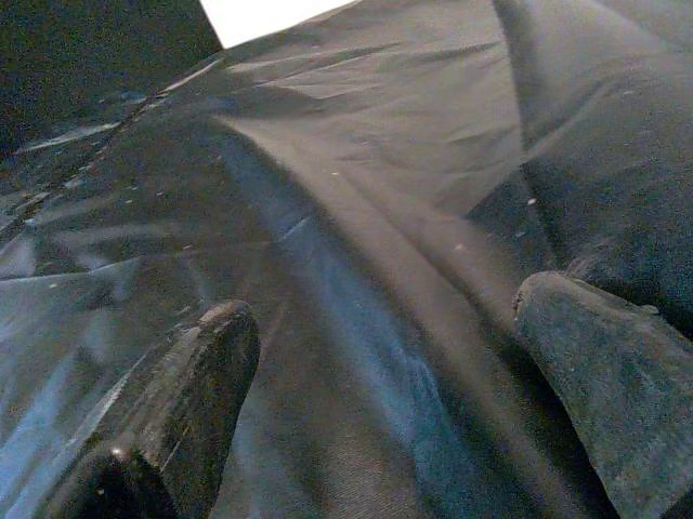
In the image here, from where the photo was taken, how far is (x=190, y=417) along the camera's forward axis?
69 mm

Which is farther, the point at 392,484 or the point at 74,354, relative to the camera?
the point at 74,354

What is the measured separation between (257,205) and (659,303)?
150 millimetres

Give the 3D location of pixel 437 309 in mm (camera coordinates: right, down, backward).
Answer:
(25, 14, -125)

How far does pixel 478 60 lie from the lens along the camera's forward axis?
0.22 meters

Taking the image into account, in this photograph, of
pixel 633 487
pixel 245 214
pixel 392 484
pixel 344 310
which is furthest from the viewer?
pixel 245 214

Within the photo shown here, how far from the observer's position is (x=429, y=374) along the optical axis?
0.11 metres

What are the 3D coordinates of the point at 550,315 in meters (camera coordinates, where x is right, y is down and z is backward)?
(0.041, 0.012, -0.090)

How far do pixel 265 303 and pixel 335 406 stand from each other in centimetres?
5.1

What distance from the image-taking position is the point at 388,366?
120 millimetres

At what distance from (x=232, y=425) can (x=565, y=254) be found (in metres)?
0.09

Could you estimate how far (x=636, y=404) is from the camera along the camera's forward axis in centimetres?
6.7

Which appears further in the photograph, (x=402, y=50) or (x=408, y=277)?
(x=402, y=50)

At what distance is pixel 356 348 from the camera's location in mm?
128

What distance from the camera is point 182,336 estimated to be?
7.7 centimetres

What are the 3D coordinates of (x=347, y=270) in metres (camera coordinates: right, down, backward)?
(-0.001, 0.004, -0.147)

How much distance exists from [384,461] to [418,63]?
0.697 ft

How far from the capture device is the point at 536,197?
0.450 ft

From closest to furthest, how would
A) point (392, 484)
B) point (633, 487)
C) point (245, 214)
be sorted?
point (633, 487), point (392, 484), point (245, 214)

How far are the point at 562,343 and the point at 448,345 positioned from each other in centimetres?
3.3

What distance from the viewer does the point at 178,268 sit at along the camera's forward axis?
18.1 cm

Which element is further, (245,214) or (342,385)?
(245,214)

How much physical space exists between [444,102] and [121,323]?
17.0 centimetres
